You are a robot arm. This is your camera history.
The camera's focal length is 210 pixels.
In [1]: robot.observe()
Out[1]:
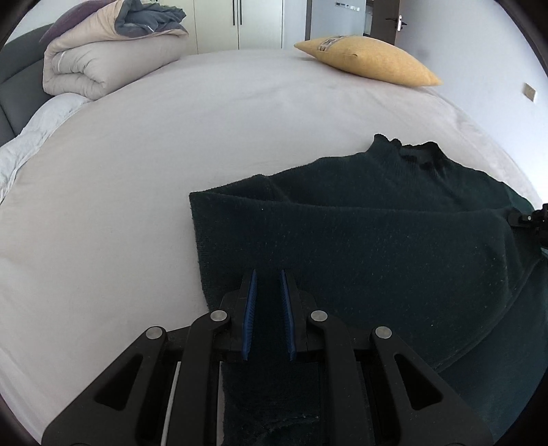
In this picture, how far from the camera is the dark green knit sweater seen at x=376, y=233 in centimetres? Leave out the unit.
15.3
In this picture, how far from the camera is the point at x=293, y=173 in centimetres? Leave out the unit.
20.5
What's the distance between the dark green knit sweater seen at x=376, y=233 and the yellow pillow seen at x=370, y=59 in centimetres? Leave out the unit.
59.3
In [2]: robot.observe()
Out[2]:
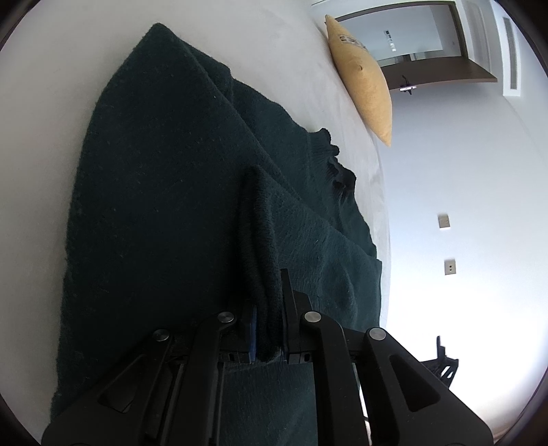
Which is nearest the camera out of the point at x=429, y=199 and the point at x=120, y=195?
point at x=120, y=195
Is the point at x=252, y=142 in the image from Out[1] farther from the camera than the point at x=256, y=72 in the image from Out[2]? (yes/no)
Yes
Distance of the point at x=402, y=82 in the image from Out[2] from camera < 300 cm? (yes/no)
Yes
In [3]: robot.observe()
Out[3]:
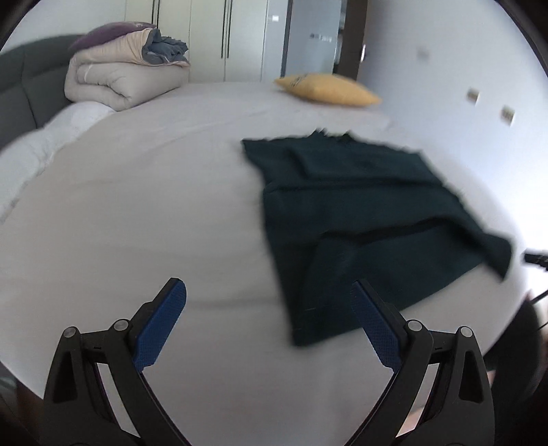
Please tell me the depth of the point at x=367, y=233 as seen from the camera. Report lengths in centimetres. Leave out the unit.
31.0
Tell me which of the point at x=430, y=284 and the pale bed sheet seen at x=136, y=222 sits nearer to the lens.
point at x=430, y=284
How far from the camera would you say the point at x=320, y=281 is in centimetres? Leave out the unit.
24.8
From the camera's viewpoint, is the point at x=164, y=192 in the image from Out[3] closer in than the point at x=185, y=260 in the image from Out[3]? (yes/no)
No
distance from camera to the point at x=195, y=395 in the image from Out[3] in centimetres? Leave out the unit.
14.5
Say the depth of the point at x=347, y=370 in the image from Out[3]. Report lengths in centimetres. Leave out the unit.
17.2
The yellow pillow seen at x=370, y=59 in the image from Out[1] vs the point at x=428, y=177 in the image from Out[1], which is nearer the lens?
point at x=428, y=177 in the image from Out[1]
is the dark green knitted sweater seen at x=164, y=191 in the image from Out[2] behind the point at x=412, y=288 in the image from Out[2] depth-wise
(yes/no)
No
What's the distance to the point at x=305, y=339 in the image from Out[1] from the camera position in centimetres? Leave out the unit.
6.9
